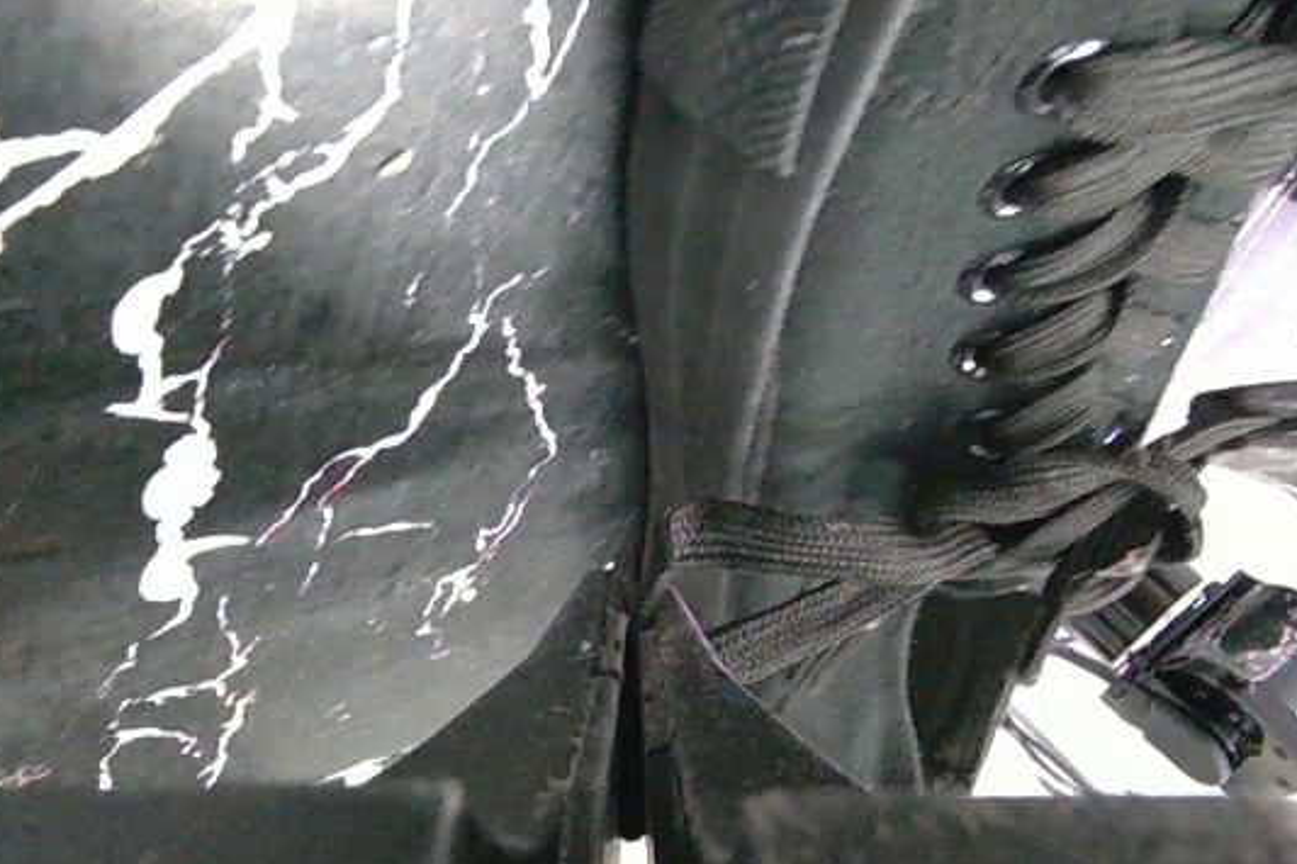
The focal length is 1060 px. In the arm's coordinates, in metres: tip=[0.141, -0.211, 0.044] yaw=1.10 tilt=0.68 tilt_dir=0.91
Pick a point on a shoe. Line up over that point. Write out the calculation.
Shoe: pixel (996, 69)
Going straight down, the gripper lands at: (513, 446)
Gap right in the picture ≈ 0.042 m
Gap up in the picture ≈ 0.070 m
Picture right, in the arm's axes = (cos(yaw), sin(yaw)) = (cos(1.10), sin(1.10)) = (0.454, 0.891)
Picture up, in the arm's axes = (-sin(yaw), cos(yaw)) = (-0.891, 0.454)
Move = gap right × picture right + gap up × picture up = 0.042 × (0.454, 0.891) + 0.070 × (-0.891, 0.454) = (-0.043, 0.069) m
New position = tip + move = (0.141, -0.211) + (-0.043, 0.069) = (0.098, -0.142) m
Distance to move = √((-0.043)² + 0.069²) = 0.081 m
Lined up already (within 0.02 m)? 0.081 ≥ 0.02, so no
